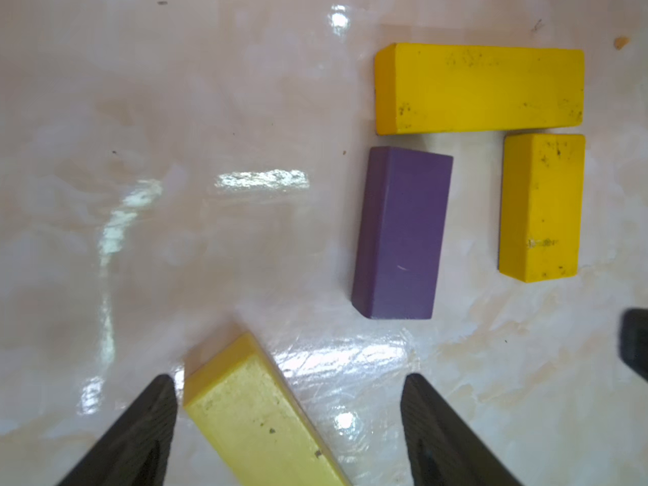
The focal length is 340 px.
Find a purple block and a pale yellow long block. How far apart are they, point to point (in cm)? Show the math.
Purple block: at (402, 234), depth ≈ 12.6 cm
Pale yellow long block: at (269, 425), depth ≈ 11.9 cm
Offset in the image plane ≈ 7.8 cm
Depth offset = 12.6 - 11.9 = 0.7 cm
Distance = sqrt(offset in the image plane^2 + depth offset^2) = sqrt(7.8^2 + 0.7^2) = 7.8 cm
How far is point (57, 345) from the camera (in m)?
0.11
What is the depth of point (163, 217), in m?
0.12
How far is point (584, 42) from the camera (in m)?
0.16
